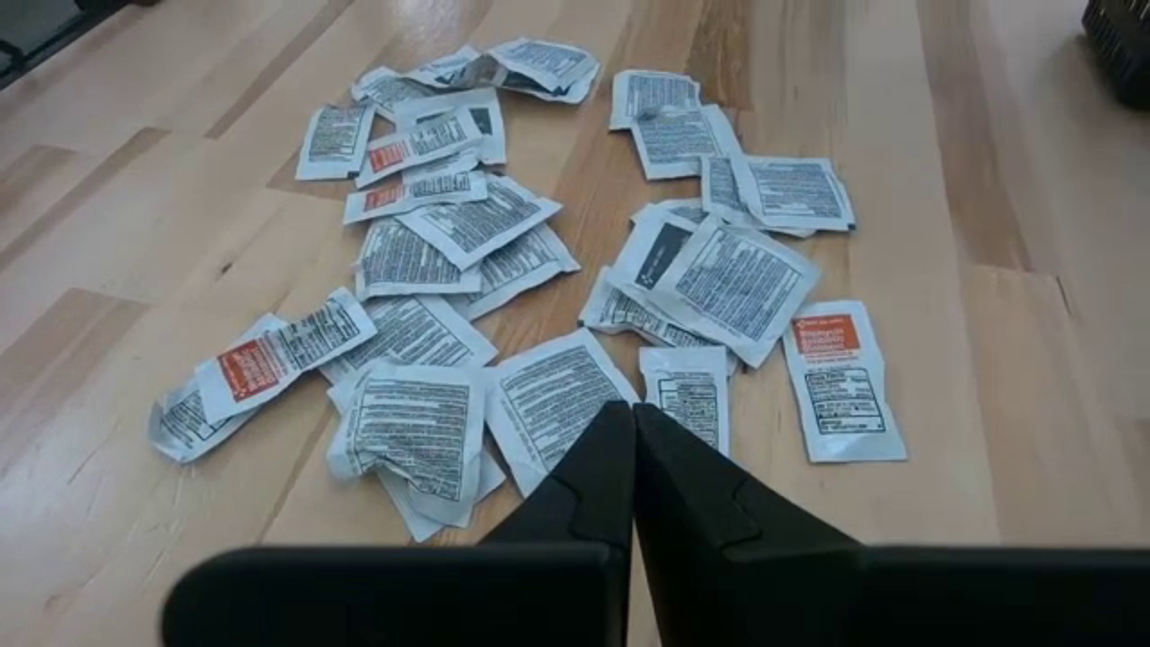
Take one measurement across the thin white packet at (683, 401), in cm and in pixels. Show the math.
Physical size ≈ 2.8 cm
Edges: (647, 401), (728, 401)
Apparent size = 728 − 647 = 81 px
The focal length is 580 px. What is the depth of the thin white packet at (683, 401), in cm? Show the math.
Depth = focal length × physical size ÷ apparent size = 580 × 2.8 ÷ 81 = 20.0 cm
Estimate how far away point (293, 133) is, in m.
0.294
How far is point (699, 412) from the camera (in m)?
0.199
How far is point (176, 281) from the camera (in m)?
0.236
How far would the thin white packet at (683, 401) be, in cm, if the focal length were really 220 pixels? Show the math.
Depth = focal length × physical size ÷ apparent size = 220 × 2.8 ÷ 81 = 7.6 cm
